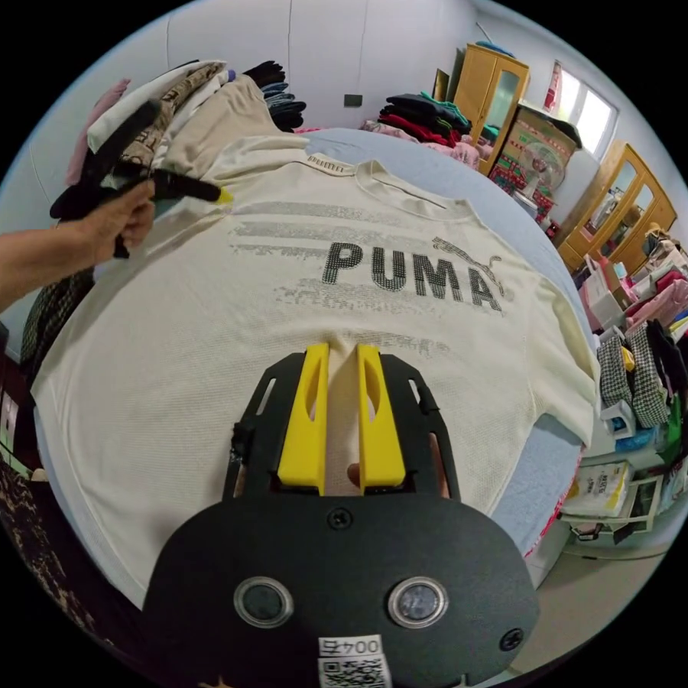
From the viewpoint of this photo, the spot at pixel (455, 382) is 18.2 cm away.
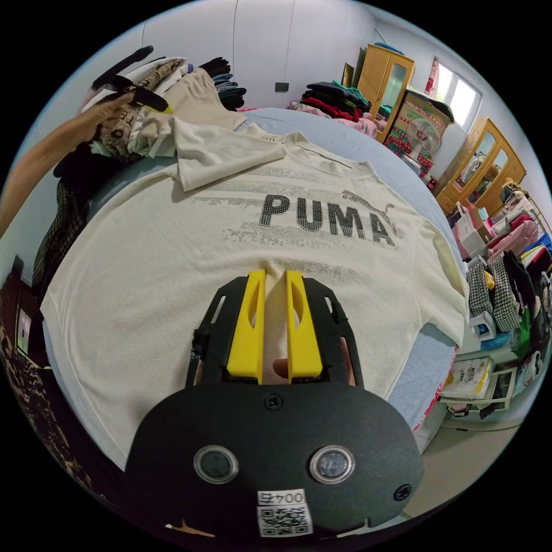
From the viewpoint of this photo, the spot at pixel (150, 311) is 16.3 cm away.
